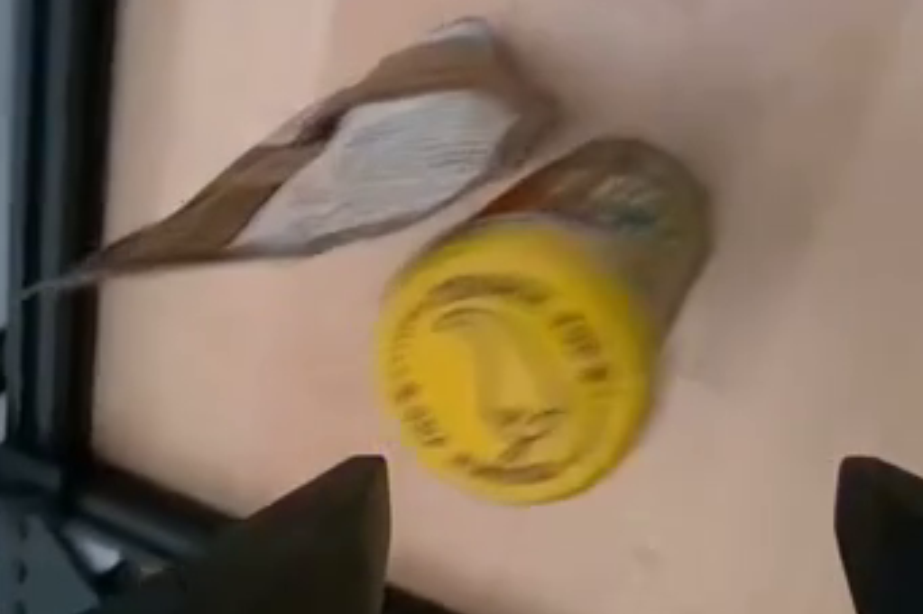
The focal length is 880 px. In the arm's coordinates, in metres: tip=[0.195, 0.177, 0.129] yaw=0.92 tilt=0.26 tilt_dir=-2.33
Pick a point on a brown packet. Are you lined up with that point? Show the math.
Brown packet: pixel (328, 160)
Going straight down, the gripper lands at: (655, 411)
Gap right in the picture: about -0.067 m
Gap up in the picture: about 0.034 m
Picture right, in the arm's axes = (cos(yaw), sin(yaw)) = (cos(0.92), sin(0.92)) = (0.606, 0.796)
Picture up, in the arm's axes = (-sin(yaw), cos(yaw)) = (-0.796, 0.606)
Move = gap right * picture right + gap up * picture up = -0.067 * (0.606, 0.796) + 0.034 * (-0.796, 0.606) = (-0.068, -0.033) m
New position = tip + move = (0.195, 0.177) + (-0.068, -0.033) = (0.127, 0.144) m
Length of the move = sqrt((-0.068)^2 + (-0.033)^2) = 0.076 m
Lined up (within 0.02 m)? 0.076 >= 0.02, so no
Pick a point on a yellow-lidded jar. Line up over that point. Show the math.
Yellow-lidded jar: pixel (507, 363)
Going straight down, the gripper lands at: (655, 411)
Gap right in the picture: about -0.023 m
Gap up in the picture: about 0.006 m
Picture right, in the arm's axes = (cos(yaw), sin(yaw)) = (cos(0.92), sin(0.92)) = (0.606, 0.796)
Picture up, in the arm's axes = (-sin(yaw), cos(yaw)) = (-0.796, 0.606)
Move = gap right * picture right + gap up * picture up = -0.023 * (0.606, 0.796) + 0.006 * (-0.796, 0.606) = (-0.019, -0.015) m
New position = tip + move = (0.195, 0.177) + (-0.019, -0.015) = (0.176, 0.162) m
Length of the move = sqrt((-0.019)^2 + (-0.015)^2) = 0.024 m
Lined up before moving (within 0.02 m)? 0.024 >= 0.02, so no
